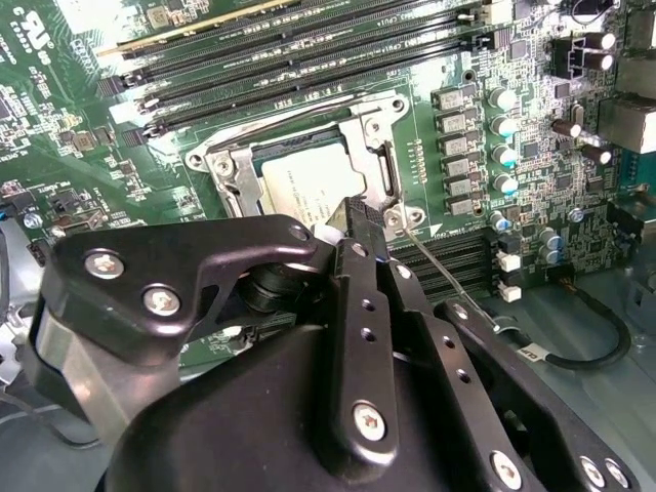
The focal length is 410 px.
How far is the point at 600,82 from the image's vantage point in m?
0.178

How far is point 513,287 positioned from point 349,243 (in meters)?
0.125

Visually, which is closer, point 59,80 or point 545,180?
point 59,80

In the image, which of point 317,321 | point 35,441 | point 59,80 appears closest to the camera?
point 317,321

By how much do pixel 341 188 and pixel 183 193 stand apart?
7.5 centimetres

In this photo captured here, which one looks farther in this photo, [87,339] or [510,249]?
[510,249]

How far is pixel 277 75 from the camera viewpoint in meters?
0.167

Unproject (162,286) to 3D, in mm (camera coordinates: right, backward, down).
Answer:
(-31, -76, 8)

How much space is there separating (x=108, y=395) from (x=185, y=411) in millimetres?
15

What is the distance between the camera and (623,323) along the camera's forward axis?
0.185 metres

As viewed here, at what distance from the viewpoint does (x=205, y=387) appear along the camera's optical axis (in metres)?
0.067

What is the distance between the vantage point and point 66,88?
6.59 inches

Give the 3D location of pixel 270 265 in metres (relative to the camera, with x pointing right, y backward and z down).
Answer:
(-0.015, -0.110, 0.006)

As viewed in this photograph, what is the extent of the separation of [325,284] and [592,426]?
0.133 m

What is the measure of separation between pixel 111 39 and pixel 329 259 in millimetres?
127

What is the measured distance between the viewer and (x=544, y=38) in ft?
0.552

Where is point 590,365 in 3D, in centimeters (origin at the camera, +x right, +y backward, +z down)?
(11.8, -18.0, 5.5)

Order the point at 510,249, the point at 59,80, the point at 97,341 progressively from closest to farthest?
1. the point at 97,341
2. the point at 59,80
3. the point at 510,249

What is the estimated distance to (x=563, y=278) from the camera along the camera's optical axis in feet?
0.735

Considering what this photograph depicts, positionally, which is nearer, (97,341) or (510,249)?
(97,341)

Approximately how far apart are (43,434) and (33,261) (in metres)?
0.099

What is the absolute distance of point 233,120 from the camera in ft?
0.579

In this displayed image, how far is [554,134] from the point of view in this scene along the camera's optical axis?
18.9 cm
